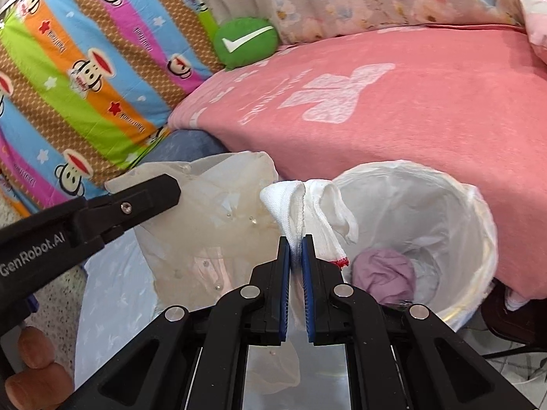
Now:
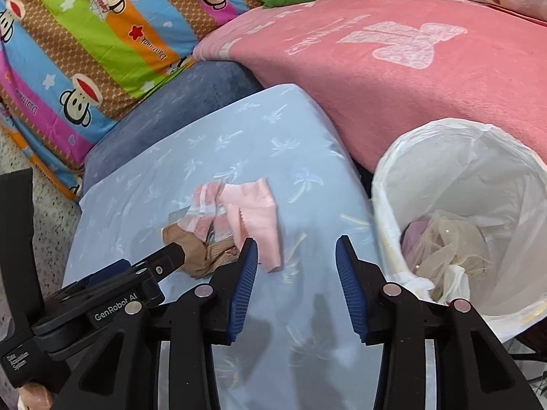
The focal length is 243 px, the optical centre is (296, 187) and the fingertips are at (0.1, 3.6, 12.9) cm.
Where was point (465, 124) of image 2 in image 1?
[375, 166]
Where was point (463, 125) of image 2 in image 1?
[374, 168]
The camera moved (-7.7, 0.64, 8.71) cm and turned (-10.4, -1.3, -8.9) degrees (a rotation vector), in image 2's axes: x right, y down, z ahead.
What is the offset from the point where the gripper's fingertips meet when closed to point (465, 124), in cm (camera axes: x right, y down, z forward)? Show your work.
Match in image 1: (375, 166)
Lens distortion: too large to triangulate
Estimated depth ≈ 24.0 cm
Right of the camera ≈ 20.9 cm
Down from the camera ≈ -7.8 cm
Offset = (right, down, depth) − fingertips = (20.9, -7.8, 24.0) − (0.1, 3.6, 12.9) = (20.8, -11.4, 11.1) cm
Between the fingers? no
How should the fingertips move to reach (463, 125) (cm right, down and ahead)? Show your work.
Match in image 1: (374, 168)
Lens distortion: too large to triangulate
Estimated depth ≈ 24.2 cm
Right of the camera ≈ 20.7 cm
Down from the camera ≈ -7.6 cm
Offset = (right, down, depth) − fingertips = (20.7, -7.6, 24.2) − (0.1, 3.6, 12.9) = (20.6, -11.2, 11.3) cm
Between the fingers? no
